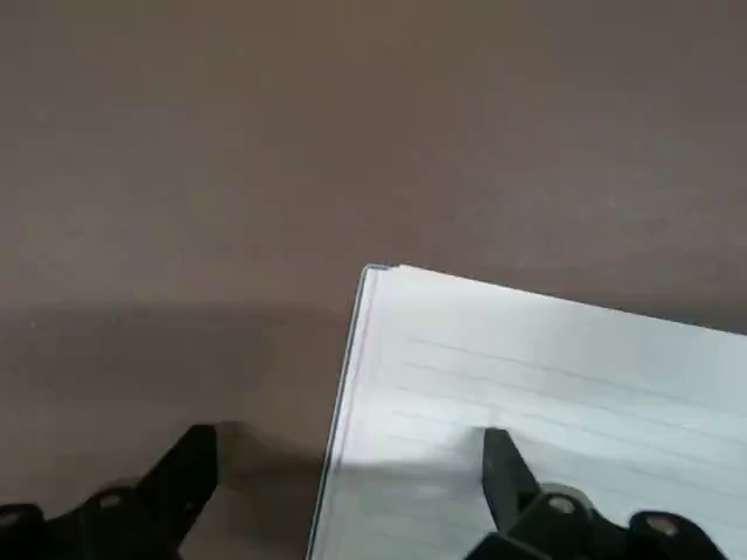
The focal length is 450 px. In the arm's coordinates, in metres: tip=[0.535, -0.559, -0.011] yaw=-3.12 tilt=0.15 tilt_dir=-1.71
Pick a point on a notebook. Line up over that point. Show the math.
Notebook: pixel (621, 405)
Going straight down, the gripper lands at: (351, 433)
Offset right in the picture ≈ 0.085 m
Offset up in the picture ≈ 0.014 m
Picture right, in the arm's axes = (cos(yaw), sin(yaw)) = (cos(-3.12), sin(-3.12)) = (-1.000, -0.022)
Picture up, in the arm's axes = (-sin(yaw), cos(yaw)) = (0.022, -1.000)
Move = offset right × picture right + offset up × picture up = 0.085 × (-1.000, -0.022) + 0.014 × (0.022, -1.000) = (-0.085, -0.016) m
New position = tip + move = (0.535, -0.559) + (-0.085, -0.016) = (0.450, -0.575) m
Distance to move = √((-0.085)² + (-0.016)²) = 0.086 m
Lined up before moving (within 0.02 m)? 0.086 ≥ 0.02, so no
